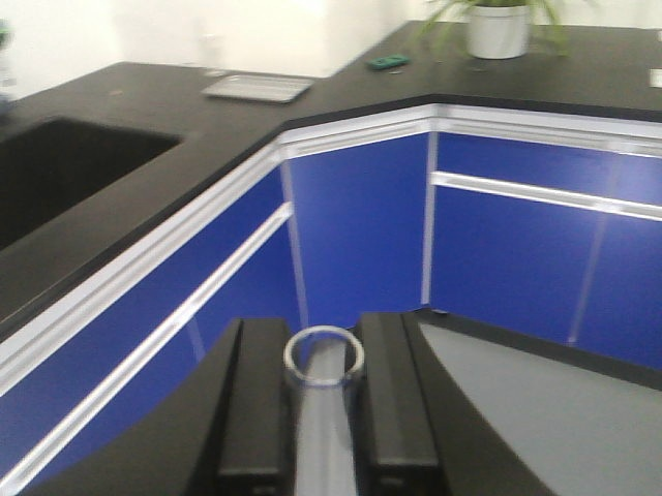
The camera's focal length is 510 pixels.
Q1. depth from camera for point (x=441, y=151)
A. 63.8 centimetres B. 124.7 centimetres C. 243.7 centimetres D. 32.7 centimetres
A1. B

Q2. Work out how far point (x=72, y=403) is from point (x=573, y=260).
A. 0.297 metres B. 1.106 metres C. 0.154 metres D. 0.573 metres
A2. B

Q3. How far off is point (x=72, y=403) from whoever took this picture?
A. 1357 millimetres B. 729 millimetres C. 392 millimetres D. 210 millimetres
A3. B

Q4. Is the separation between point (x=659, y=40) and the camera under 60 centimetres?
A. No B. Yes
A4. A

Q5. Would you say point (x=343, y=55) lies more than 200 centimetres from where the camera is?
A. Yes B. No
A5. B

